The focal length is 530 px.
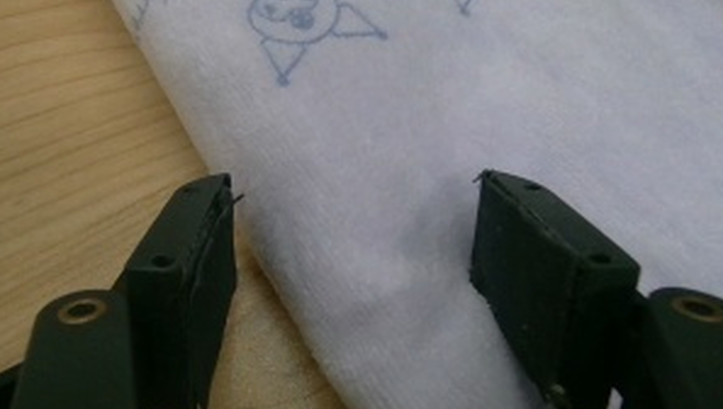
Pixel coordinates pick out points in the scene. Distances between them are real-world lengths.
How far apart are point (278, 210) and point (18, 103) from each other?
0.083 m

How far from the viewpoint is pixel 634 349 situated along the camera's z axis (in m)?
0.073

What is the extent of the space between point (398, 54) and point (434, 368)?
0.209 feet

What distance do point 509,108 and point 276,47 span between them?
0.170ft

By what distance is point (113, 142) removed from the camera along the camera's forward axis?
125 millimetres

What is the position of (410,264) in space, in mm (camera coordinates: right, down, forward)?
(8, 10, 95)

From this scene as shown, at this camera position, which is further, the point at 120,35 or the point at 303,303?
the point at 120,35

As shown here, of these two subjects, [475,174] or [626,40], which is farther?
[626,40]

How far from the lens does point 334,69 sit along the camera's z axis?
105 millimetres

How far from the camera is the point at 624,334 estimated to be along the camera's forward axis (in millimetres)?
74

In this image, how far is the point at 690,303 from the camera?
0.234 feet

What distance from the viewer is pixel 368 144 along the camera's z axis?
0.330 ft

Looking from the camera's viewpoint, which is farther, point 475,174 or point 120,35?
point 120,35

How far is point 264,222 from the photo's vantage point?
95 millimetres

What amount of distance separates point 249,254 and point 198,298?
0.028 m

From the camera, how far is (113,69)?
0.442 feet

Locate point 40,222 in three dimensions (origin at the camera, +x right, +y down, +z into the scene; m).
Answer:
(-0.073, 0.004, 0.112)

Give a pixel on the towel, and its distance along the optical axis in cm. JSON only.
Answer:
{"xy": [468, 101], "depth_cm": 11.6}
